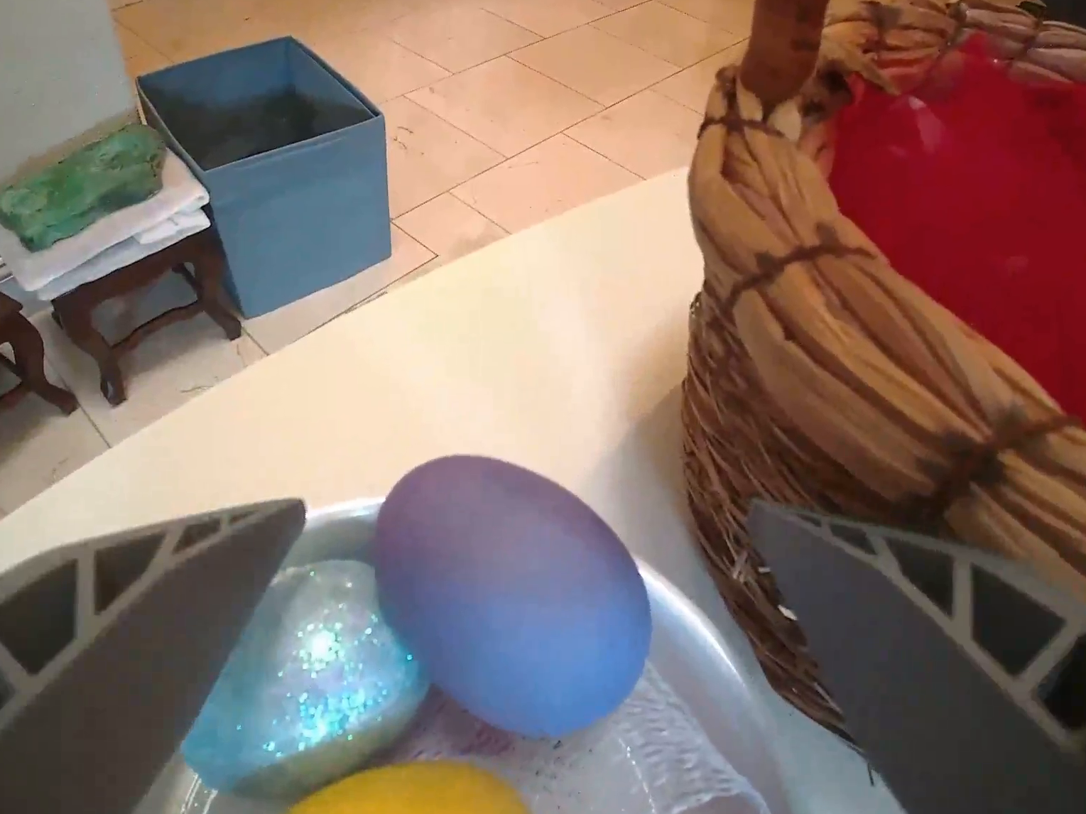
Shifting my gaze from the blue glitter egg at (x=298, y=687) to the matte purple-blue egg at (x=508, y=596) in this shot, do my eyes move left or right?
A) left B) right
B

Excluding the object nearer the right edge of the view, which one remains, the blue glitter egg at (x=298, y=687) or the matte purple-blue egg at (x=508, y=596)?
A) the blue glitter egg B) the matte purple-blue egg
A

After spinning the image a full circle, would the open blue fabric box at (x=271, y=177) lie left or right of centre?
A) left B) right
A

